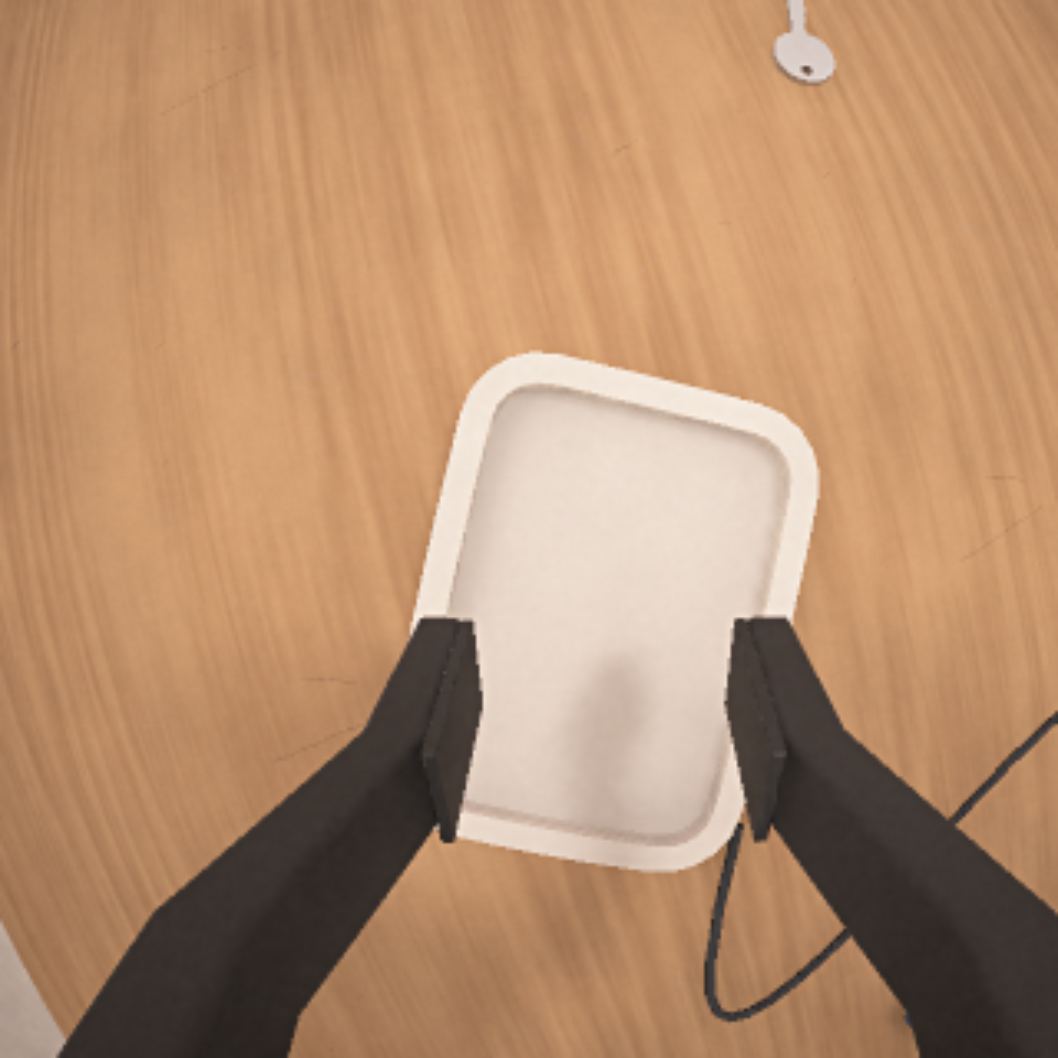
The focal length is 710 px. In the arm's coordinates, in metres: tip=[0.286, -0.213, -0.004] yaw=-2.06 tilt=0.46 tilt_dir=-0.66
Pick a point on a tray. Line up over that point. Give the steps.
Tray: at (613, 600)
Going straight down, the gripper lands at: (583, 618)
Gap right in the picture ~ 0.007 m
Gap up in the picture ~ 0.005 m
Picture right, in the arm's axes = (cos(yaw), sin(yaw)) = (cos(-2.06), sin(-2.06)) = (-0.470, -0.883)
Picture up, in the arm's axes = (-sin(yaw), cos(yaw)) = (0.883, -0.470)
Move = gap right * picture right + gap up * picture up = 0.007 * (-0.470, -0.883) + 0.005 * (0.883, -0.470) = (0.001, -0.009) m
Target = tip + move = (0.286, -0.213) + (0.001, -0.009) = (0.287, -0.222) m
Distance to move = sqrt(0.001**2 + (-0.009)**2) = 0.009 m
Lined up before the move (within 0.02 m)? 0.009 < 0.02, so yes
